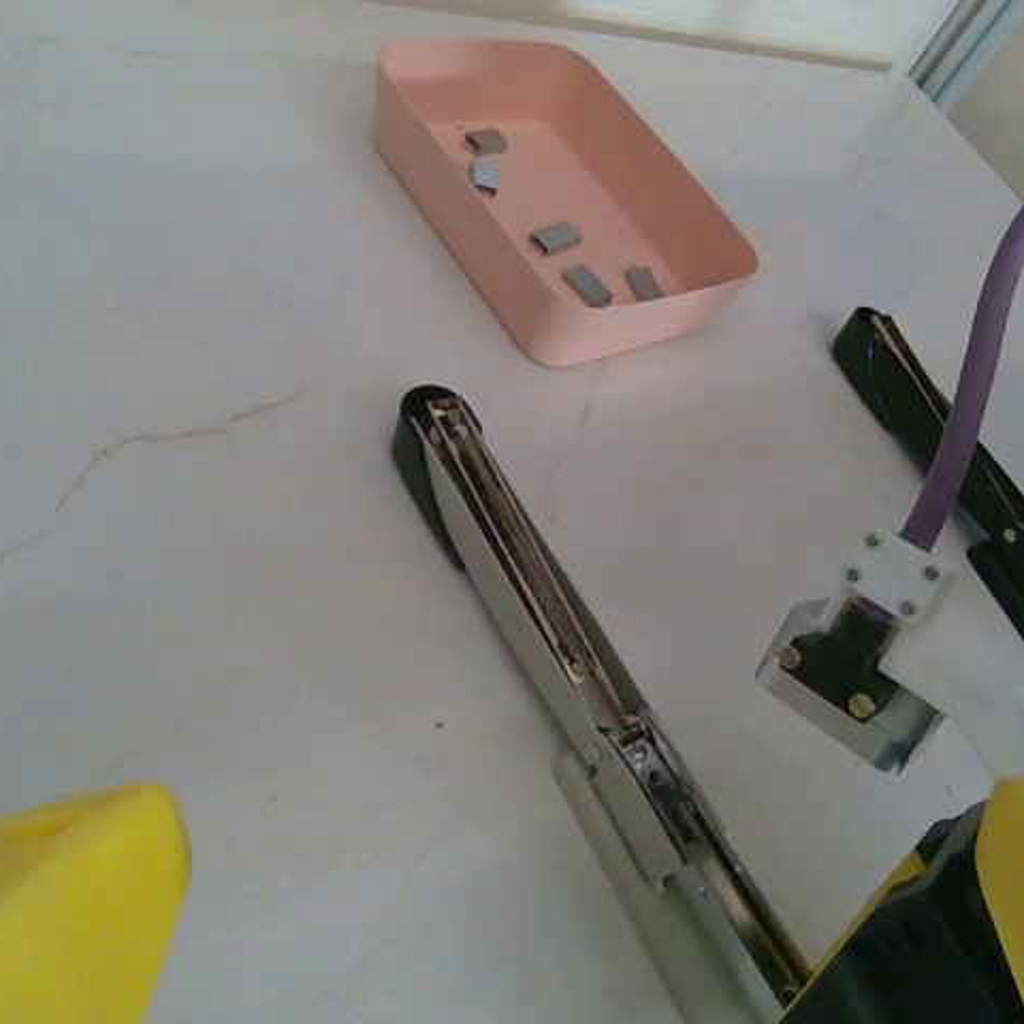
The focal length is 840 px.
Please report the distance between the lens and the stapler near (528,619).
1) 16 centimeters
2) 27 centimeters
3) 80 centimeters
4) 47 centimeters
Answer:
2)
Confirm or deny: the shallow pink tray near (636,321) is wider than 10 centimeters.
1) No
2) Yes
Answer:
2)
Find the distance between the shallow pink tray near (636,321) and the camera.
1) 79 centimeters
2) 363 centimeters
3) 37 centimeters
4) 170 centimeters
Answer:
3)
